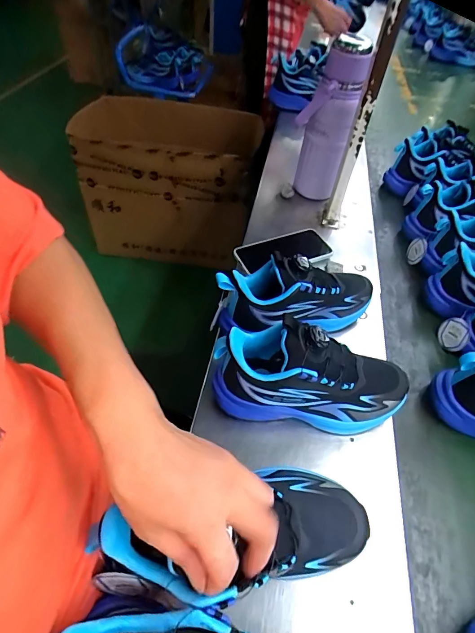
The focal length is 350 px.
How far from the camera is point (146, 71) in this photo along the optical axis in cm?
158.1

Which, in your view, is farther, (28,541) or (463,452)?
(463,452)

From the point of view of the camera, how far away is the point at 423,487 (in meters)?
0.414

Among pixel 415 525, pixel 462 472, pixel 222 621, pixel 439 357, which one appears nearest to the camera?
pixel 222 621

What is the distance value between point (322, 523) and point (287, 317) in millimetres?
184

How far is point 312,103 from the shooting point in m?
0.594

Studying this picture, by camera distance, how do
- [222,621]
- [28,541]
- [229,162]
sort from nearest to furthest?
[28,541] < [222,621] < [229,162]

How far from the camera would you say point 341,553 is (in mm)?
297

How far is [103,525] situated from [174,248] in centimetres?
141.0

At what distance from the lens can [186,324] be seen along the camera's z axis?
1847 millimetres

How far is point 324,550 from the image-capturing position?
11.65 inches

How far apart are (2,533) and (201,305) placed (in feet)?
5.208

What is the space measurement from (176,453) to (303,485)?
16.0cm

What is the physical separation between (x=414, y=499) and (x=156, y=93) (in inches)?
74.09

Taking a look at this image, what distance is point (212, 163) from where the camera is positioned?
1.228 m

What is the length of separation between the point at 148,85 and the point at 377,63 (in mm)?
1464

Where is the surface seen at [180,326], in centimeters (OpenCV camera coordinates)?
(-30.2, 5.3, 186.6)

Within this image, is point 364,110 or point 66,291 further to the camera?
point 364,110

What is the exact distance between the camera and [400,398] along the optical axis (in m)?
0.406

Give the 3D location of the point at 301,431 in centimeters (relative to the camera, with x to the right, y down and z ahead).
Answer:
(7.5, 13.7, 42.1)

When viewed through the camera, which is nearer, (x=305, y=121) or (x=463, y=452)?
(x=463, y=452)

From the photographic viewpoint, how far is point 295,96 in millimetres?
979

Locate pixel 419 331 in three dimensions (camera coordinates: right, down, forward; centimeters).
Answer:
(29.0, 2.5, 56.5)
